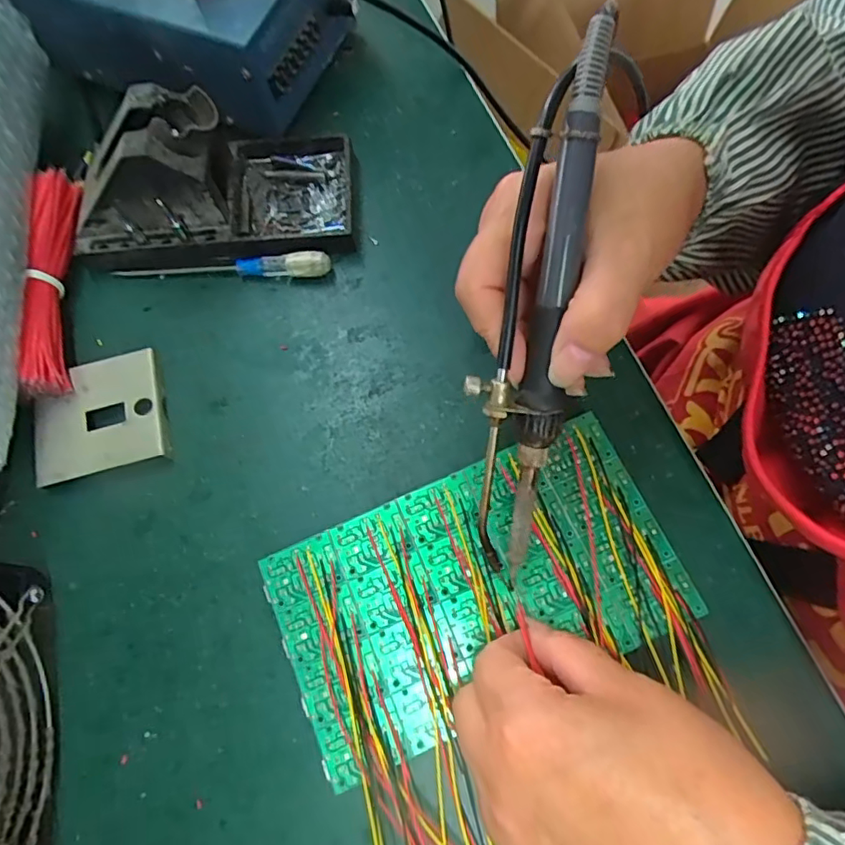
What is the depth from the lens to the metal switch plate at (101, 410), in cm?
30.0
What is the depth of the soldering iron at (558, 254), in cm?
21.4
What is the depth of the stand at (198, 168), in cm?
31.5
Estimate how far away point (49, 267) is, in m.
0.31
